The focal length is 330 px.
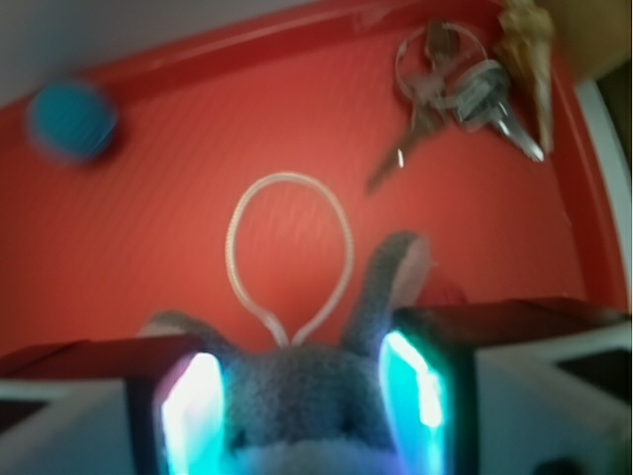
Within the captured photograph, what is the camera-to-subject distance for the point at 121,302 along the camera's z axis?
0.594 feet

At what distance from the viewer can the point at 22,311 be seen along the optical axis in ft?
0.595

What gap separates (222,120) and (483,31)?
15.6 centimetres

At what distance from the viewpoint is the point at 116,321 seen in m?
0.180

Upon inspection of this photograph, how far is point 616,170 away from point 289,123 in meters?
0.203

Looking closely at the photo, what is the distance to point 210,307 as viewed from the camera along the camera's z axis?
18.0cm

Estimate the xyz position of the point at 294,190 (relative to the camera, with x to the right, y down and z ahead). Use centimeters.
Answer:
(-0.4, -2.9, 18.1)

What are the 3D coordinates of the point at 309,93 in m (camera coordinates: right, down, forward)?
(0.005, -0.084, 0.182)

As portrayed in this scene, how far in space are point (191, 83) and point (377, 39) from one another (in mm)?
109

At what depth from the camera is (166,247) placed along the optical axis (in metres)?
0.182

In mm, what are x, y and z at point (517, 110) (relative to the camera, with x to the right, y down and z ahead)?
(122, -74, 175)

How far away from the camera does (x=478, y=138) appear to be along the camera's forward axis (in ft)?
0.589

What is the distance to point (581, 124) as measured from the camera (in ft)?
0.533

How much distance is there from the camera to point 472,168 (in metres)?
0.179

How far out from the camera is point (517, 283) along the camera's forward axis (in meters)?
0.177

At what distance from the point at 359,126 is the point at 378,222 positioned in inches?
2.15

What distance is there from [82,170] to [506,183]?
24.5 cm

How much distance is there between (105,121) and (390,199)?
158mm
